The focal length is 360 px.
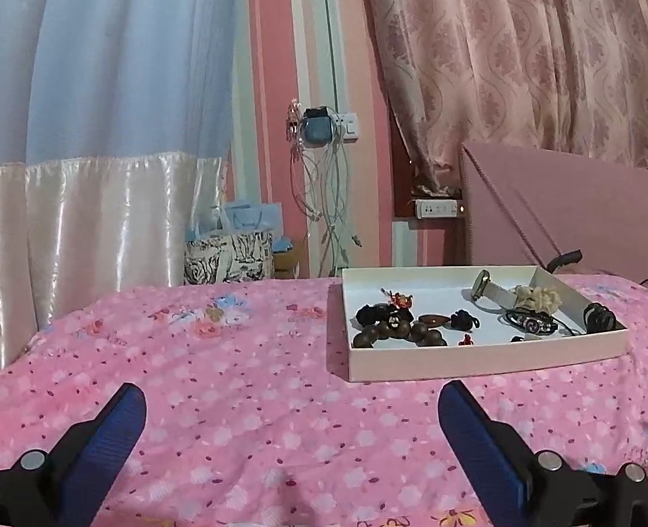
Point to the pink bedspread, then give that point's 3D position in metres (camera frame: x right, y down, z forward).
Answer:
(204, 380), at (-0.107, 0.106, 0.299)

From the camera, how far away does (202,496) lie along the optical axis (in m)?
0.17

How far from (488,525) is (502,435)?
0.440ft

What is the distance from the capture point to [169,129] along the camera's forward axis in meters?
0.61

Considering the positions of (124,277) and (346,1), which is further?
(346,1)

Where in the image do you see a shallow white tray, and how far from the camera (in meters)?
(476, 366), 0.303 meters

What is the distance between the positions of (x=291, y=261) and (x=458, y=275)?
1.772 ft

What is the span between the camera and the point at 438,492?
177 mm

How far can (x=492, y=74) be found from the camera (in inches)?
41.04

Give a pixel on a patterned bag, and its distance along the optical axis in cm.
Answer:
(230,259), 78.9 cm

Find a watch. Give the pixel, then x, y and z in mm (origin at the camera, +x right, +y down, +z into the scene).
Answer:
(487, 288), at (227, 31, 458)

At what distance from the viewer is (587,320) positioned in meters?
0.33

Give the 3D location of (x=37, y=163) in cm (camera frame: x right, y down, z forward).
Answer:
(-38.7, -14.7, 36.1)

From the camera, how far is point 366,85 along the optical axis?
3.556ft

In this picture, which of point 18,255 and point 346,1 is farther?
point 346,1

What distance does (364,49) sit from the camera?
105.0 centimetres

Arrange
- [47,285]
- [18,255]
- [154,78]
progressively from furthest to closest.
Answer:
[154,78] > [47,285] > [18,255]

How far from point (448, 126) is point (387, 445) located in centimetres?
113.8

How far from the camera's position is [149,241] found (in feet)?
2.02

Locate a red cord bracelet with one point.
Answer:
[397, 299]

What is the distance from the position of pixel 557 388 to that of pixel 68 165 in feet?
2.15

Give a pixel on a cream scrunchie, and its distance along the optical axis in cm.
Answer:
(542, 297), 41.9 cm

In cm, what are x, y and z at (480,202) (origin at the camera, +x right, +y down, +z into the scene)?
(50.3, -20.0, 106.3)
